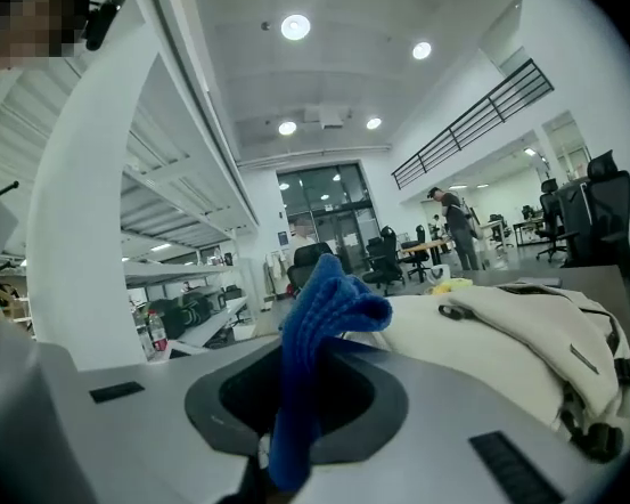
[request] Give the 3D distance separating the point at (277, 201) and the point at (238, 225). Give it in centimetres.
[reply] Around 159.3 centimetres
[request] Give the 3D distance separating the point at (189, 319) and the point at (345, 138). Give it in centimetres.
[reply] Around 741.7 centimetres
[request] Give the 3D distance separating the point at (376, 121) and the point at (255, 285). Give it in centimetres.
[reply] Around 686.7 centimetres
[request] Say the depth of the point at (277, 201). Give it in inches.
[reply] Around 226.0 inches
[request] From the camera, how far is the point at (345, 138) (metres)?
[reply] Around 6.059 metres
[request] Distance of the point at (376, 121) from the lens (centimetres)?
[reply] Around 485.5 centimetres
